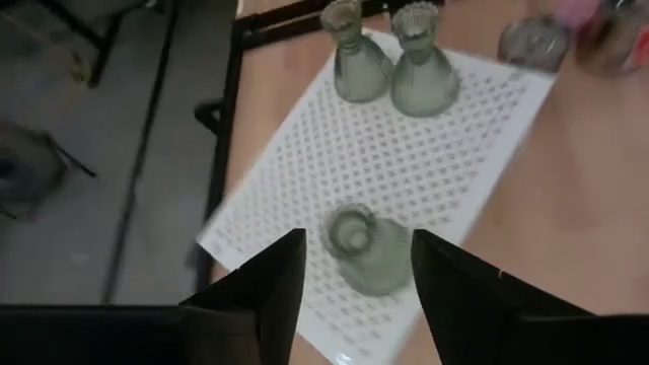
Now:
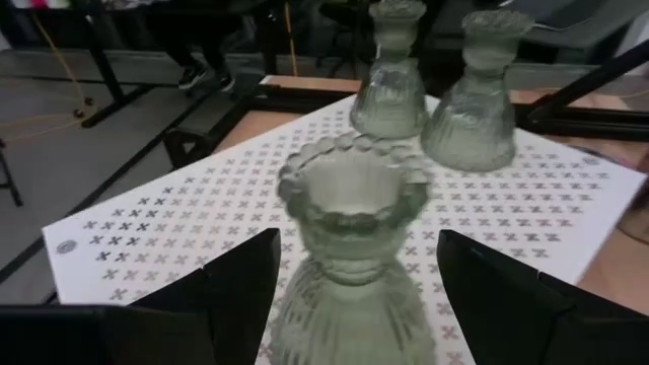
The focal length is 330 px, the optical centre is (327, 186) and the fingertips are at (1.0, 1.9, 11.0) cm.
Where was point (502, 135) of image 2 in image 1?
[447, 70]
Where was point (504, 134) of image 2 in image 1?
[448, 69]
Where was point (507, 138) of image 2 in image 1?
[451, 72]
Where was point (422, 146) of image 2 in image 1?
[393, 101]
